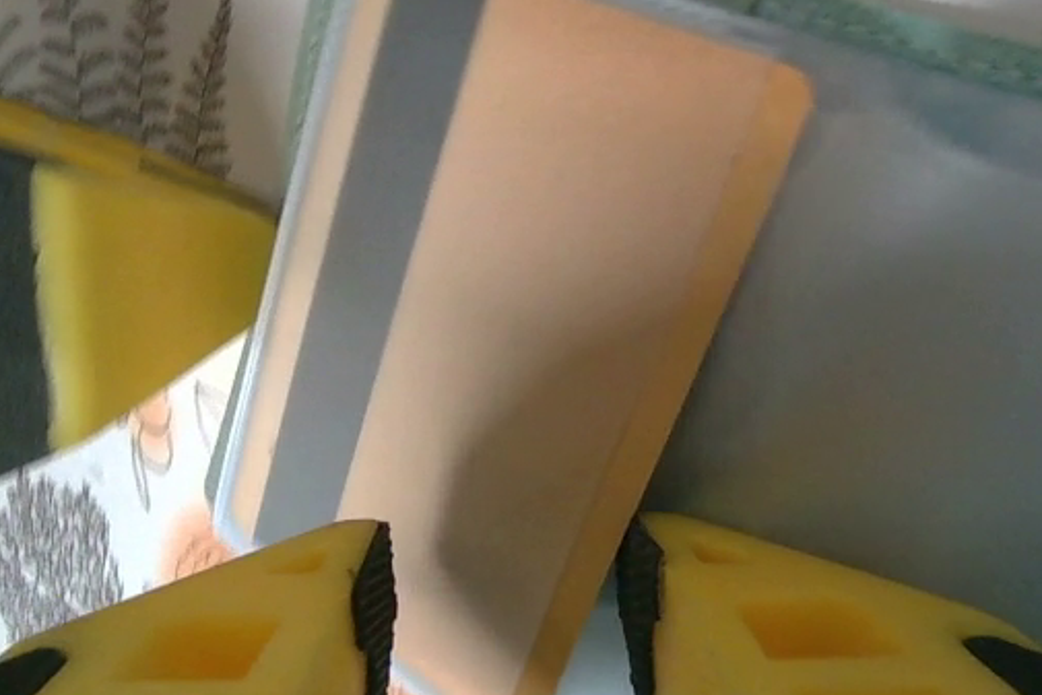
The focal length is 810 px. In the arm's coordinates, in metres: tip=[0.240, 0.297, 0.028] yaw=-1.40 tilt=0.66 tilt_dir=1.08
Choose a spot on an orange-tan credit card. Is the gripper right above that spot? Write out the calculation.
Orange-tan credit card: at (556, 267)
Spot straight below the gripper: (508, 552)
Offset right in the picture ~ 0.008 m
Offset up in the picture ~ 0.033 m
Picture right, in the arm's axes = (cos(yaw), sin(yaw)) = (cos(-1.40), sin(-1.40)) = (0.170, -0.985)
Picture up, in the arm's axes = (-sin(yaw), cos(yaw)) = (0.985, 0.170)
Move = offset right * picture right + offset up * picture up = 0.008 * (0.170, -0.985) + 0.033 * (0.985, 0.170) = (0.034, -0.002) m
Goal = tip + move = (0.240, 0.297) + (0.034, -0.002) = (0.274, 0.295) m
Length of the move = sqrt(0.034**2 + (-0.002)**2) = 0.034 m
Lined up (within 0.02 m)? 0.034 >= 0.02, so no
